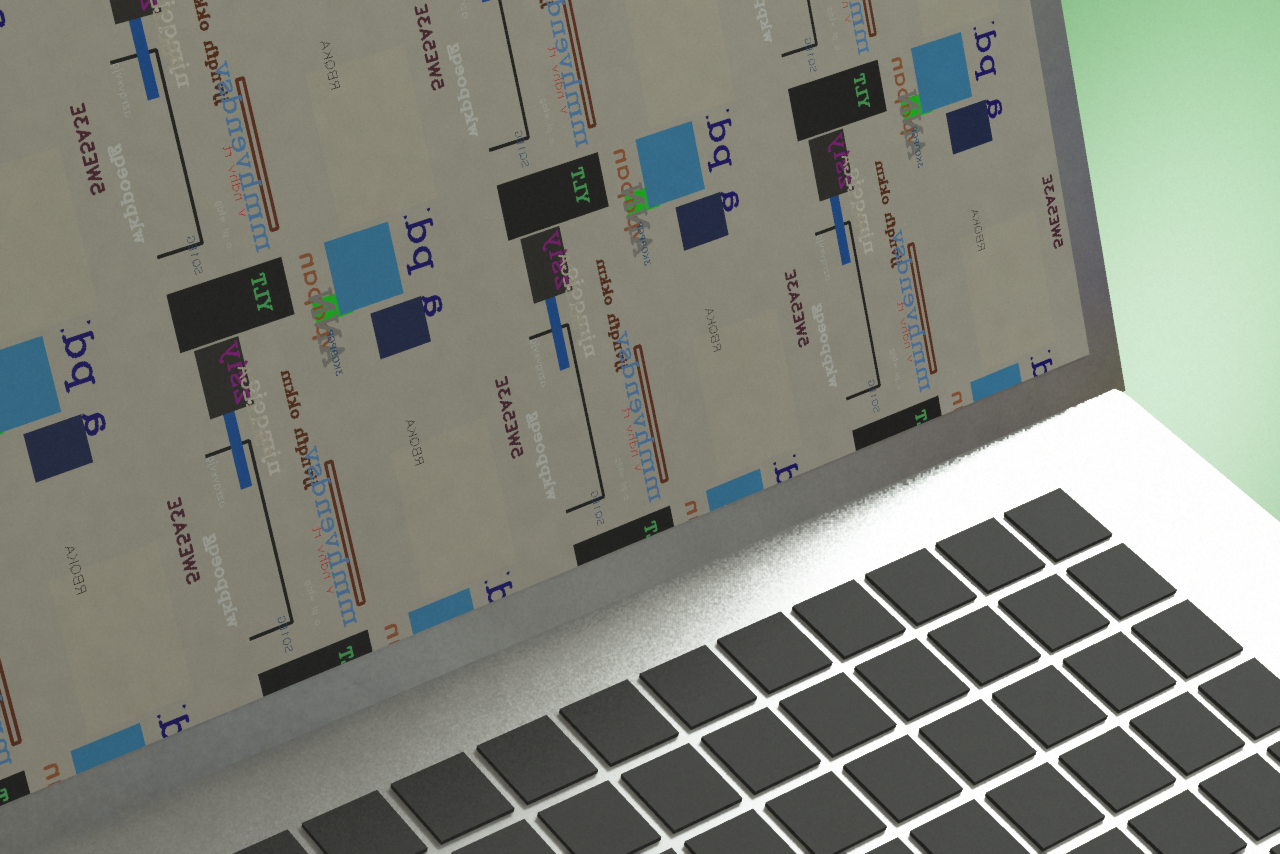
1. Range to point (499, 191), in m?
0.612 metres.
2. please estimate depth for point (155, 381)
I need it in m.
0.574 metres.
3. If you stretched a string from point (499, 191) straight to point (155, 381), how long would it be, in m?
0.079 metres.
4. Which of point (10, 128) and point (997, 122) is at the greater distance from the camera?
Point (997, 122).
5. Guess how far point (1004, 701) is from the lens. I need it in m.
0.631 metres.
6. Distance of point (1004, 701) relative to point (10, 128), in m?
0.218 metres.
7. depth of point (1259, 776)
I need it in m.
0.625 metres.
8. depth of point (238, 335)
I need it in m.
0.582 metres.
